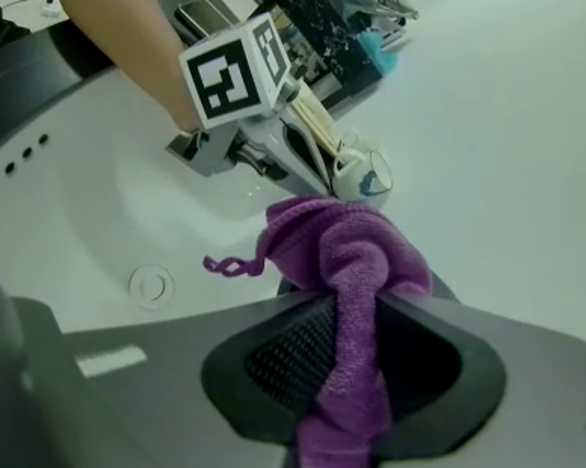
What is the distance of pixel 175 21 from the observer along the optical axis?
238 millimetres

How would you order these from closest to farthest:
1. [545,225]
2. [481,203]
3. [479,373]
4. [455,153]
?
[479,373]
[545,225]
[481,203]
[455,153]

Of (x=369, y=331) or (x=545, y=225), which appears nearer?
(x=369, y=331)

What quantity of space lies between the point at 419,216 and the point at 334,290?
0.26m

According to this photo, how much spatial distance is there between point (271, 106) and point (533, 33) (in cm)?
73.3

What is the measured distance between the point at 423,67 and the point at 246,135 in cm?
75.1

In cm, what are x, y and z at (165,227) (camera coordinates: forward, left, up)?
(34.3, 19.0, 0.3)

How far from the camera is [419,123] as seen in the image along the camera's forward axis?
408mm

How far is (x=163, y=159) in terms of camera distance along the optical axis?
1.162 feet

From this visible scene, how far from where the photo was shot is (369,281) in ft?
0.33

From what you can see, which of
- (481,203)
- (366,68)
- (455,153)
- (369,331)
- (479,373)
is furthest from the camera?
(366,68)

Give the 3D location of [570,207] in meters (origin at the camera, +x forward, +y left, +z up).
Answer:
(0.131, -0.288, 0.006)

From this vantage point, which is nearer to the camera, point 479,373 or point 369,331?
point 479,373

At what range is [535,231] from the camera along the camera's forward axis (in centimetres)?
16.0

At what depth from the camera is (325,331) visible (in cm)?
9.7

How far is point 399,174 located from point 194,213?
0.36m

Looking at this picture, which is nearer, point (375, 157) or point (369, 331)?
point (369, 331)

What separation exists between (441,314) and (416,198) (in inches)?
11.76

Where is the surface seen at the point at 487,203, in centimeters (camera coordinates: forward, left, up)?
(22.1, -24.2, 2.7)

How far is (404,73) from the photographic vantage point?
0.61 meters

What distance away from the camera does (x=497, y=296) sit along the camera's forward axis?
6.86 inches

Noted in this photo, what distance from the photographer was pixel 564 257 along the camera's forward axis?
127mm

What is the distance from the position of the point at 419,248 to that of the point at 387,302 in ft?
0.75
